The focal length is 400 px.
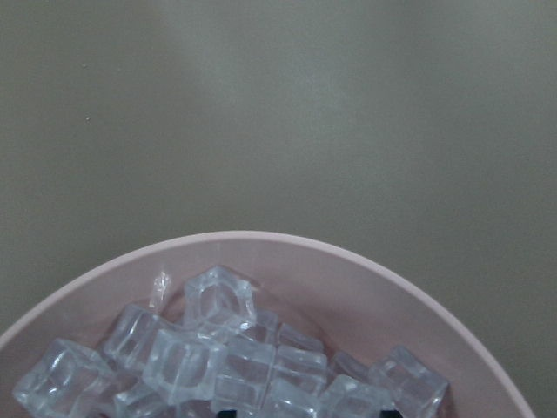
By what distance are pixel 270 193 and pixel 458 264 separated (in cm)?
13.2

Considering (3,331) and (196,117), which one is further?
(196,117)

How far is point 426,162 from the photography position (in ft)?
0.975

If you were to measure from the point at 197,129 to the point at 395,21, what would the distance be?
0.212 m

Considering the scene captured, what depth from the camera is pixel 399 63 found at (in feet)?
1.132

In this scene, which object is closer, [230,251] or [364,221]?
[230,251]

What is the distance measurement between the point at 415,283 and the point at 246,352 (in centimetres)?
13.2

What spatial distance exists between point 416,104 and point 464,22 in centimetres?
11.8

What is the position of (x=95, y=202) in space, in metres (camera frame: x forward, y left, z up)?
(0.278, 0.126, 0.006)

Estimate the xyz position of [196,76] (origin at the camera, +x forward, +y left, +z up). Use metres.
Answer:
(0.334, 0.068, 0.112)

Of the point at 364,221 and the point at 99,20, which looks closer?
the point at 364,221

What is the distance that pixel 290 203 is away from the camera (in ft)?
0.917

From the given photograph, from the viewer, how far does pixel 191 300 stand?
0.564ft

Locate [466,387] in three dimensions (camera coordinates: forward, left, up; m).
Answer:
(0.167, -0.078, -0.073)

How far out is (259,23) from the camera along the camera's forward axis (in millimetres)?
366

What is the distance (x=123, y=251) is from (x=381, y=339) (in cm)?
16.9

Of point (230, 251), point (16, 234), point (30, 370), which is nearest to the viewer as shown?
point (30, 370)

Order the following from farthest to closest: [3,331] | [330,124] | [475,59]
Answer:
[475,59] > [330,124] > [3,331]

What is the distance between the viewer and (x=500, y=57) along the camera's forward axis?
1.148ft

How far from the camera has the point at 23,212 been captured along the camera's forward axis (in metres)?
0.273

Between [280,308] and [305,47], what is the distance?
24.4 centimetres

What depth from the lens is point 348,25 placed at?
367mm

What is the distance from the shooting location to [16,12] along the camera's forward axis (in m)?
0.370
